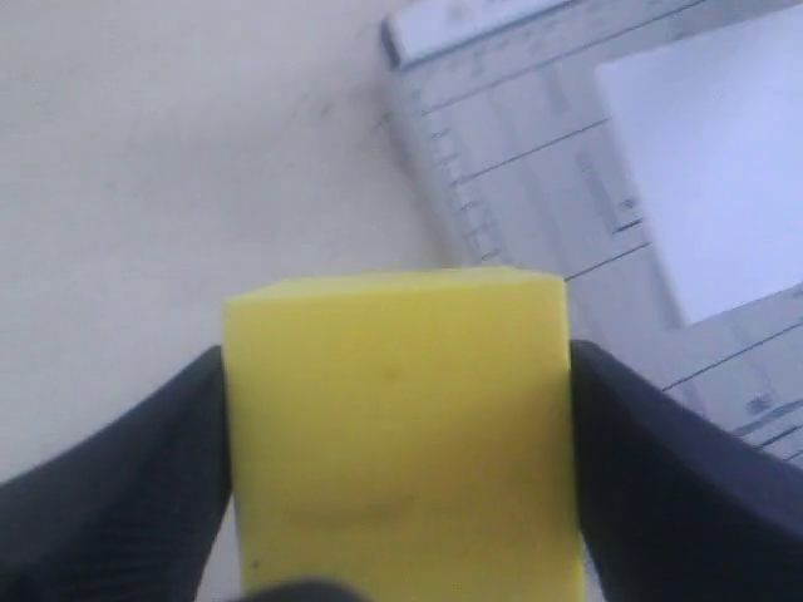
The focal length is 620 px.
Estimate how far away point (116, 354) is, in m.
0.25
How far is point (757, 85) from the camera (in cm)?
26.3
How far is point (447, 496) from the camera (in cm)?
7.1
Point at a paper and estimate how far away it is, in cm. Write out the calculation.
Pixel: (707, 107)
Endpoints: (698, 37), (775, 293)
Apparent size = sqrt((775 - 698)**2 + (293 - 37)**2) = 267 px
Actual size ~ 11.3 cm
Distance from the camera = focal length * actual size / apparent size = 620 * 11.3 / 267 = 26.2 cm
